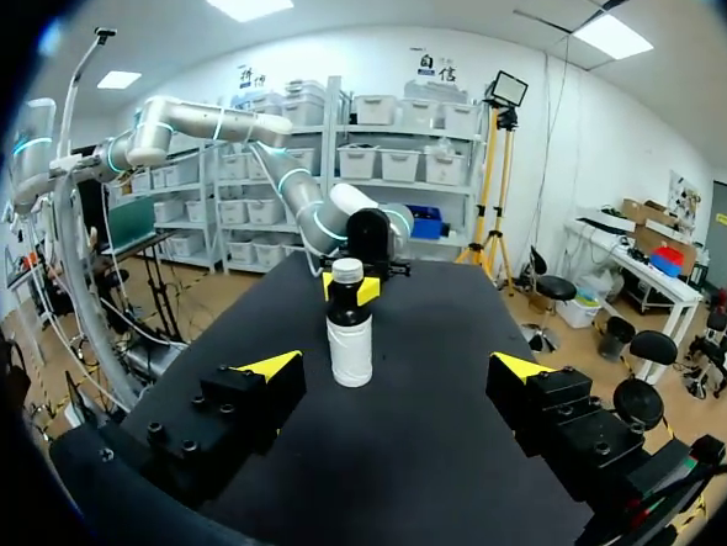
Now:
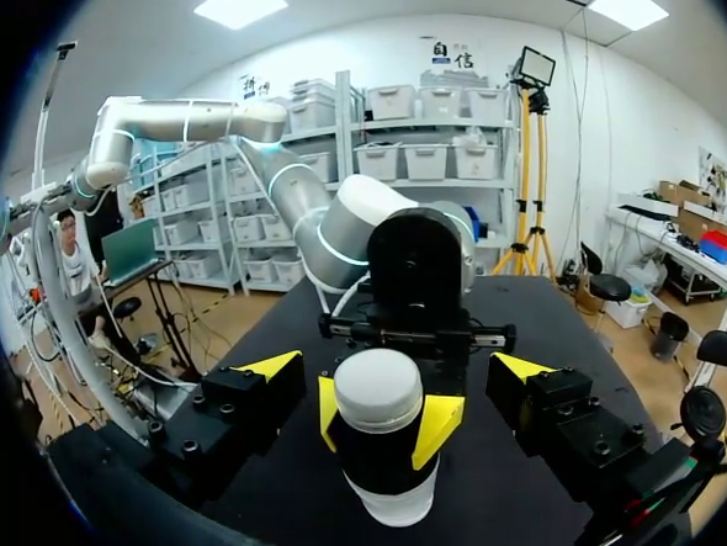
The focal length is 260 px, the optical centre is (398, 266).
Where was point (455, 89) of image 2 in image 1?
[433, 102]
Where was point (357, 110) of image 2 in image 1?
[344, 111]
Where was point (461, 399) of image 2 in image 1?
[378, 281]
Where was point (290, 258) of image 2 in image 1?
[269, 241]
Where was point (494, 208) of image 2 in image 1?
[458, 211]
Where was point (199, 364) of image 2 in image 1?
[183, 332]
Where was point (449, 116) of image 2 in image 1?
[424, 126]
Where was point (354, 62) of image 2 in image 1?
[346, 64]
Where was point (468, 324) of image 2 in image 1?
[388, 261]
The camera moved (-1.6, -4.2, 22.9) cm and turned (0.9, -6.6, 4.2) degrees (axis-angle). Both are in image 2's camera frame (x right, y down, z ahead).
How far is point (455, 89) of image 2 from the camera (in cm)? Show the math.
In image 1: (433, 102)
Lens distortion: too large to triangulate
Estimated depth ≈ 139.8 cm
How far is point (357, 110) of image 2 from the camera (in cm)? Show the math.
In image 1: (344, 111)
Lens distortion: too large to triangulate
Estimated depth ≈ 174.8 cm
